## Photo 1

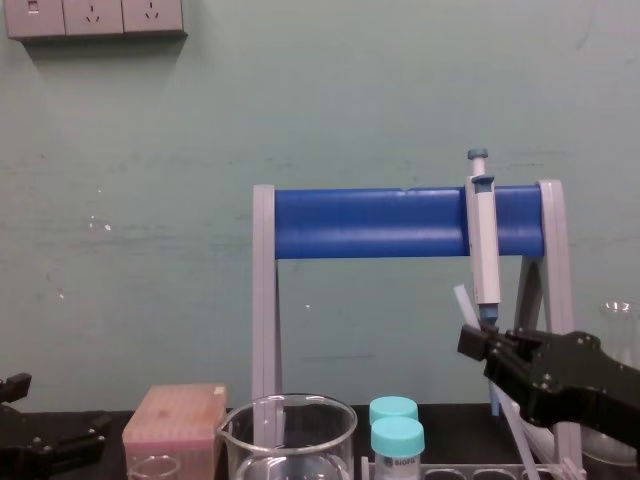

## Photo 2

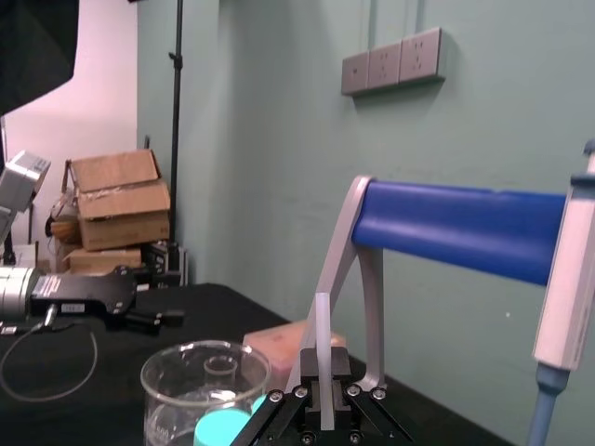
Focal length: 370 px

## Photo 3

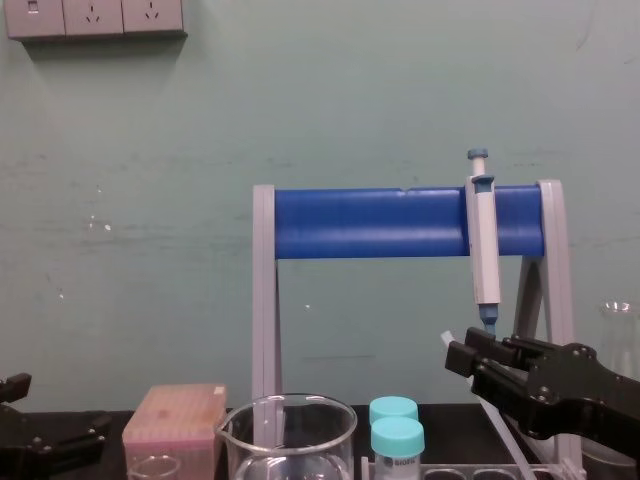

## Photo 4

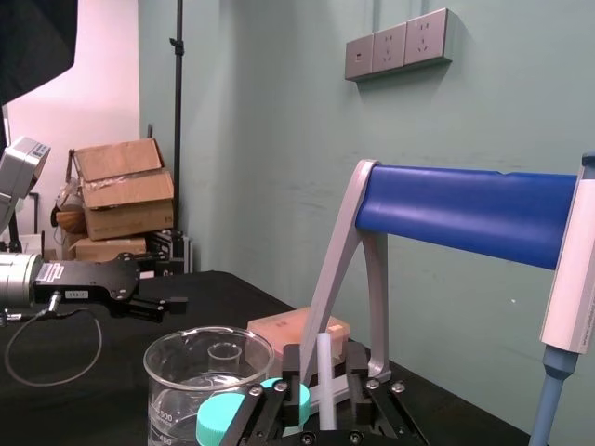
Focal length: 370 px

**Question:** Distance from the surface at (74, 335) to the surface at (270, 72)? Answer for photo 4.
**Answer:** 0.97 metres.

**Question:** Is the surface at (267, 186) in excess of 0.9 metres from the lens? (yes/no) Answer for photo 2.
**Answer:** Yes.

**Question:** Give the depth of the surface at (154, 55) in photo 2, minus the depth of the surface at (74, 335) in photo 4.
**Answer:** 1.65 metres.

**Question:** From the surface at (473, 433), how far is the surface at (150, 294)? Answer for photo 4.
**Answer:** 0.58 metres.

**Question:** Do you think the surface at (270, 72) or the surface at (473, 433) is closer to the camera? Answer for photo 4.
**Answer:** The surface at (473, 433).

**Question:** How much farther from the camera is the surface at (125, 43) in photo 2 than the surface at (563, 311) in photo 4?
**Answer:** 2.17 metres.

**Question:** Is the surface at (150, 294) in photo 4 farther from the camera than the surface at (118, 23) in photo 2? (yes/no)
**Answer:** No.

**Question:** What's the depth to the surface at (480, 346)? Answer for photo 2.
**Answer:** 0.69 metres.

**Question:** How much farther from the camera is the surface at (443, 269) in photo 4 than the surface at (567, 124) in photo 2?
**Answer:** 0.18 metres.

